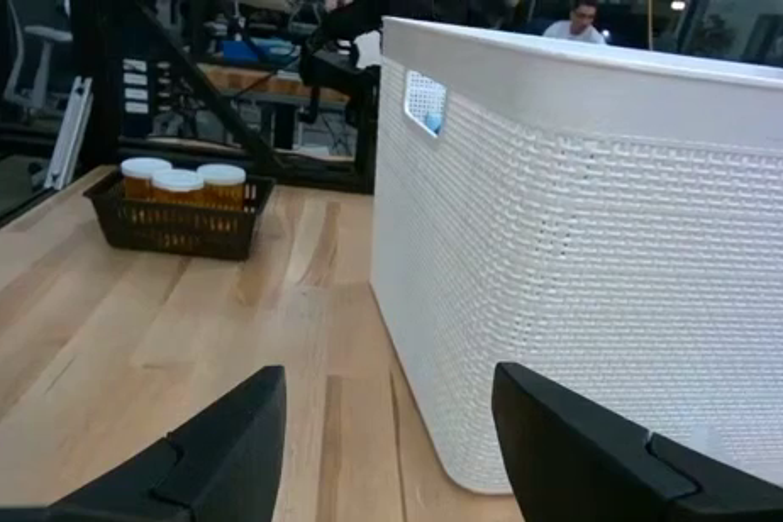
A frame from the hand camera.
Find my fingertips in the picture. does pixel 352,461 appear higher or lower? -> Lower.
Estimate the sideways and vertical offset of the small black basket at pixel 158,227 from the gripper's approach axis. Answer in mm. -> 179 mm left and 52 mm down.
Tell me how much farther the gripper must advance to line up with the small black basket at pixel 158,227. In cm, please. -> 38.4 cm.
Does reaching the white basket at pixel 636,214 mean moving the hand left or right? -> Right.
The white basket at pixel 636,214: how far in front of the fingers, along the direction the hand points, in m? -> 0.110 m.
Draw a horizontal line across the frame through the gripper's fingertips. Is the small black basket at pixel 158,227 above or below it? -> Above.
